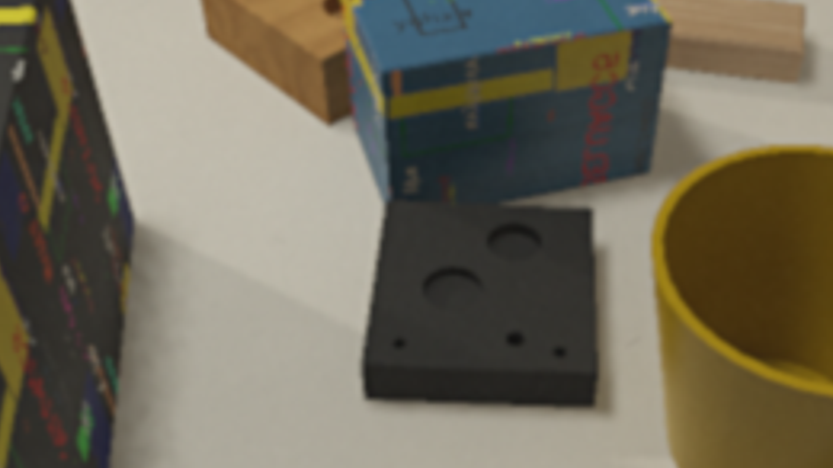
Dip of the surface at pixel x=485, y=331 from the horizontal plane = 0 deg
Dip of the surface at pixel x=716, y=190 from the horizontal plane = 78 deg
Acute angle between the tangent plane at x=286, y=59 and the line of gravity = 1 deg
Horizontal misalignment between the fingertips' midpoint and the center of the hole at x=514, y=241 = 24.9 cm
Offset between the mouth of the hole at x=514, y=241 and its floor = 0.5 cm
